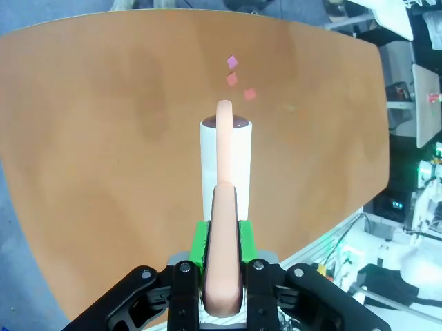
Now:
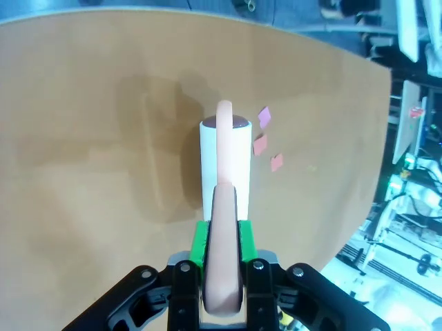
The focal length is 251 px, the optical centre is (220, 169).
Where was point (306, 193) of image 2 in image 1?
[288, 128]
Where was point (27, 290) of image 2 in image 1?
[79, 148]
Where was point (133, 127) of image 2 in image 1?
[149, 62]
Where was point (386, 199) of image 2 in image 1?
[419, 186]
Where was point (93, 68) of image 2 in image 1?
[129, 36]
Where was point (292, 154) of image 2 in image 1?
[263, 92]
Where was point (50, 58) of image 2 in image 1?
[109, 31]
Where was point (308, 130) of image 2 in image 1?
[275, 77]
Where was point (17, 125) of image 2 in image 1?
[93, 58]
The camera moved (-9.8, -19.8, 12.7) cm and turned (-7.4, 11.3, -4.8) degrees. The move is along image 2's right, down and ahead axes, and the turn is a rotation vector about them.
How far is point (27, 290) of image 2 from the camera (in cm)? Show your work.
Match in image 1: (79, 148)
Lens distortion: too large to triangulate
Depth ~ 15.3 cm
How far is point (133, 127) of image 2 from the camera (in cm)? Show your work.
Match in image 1: (149, 62)
Lens distortion: too large to triangulate
Depth ~ 19.2 cm
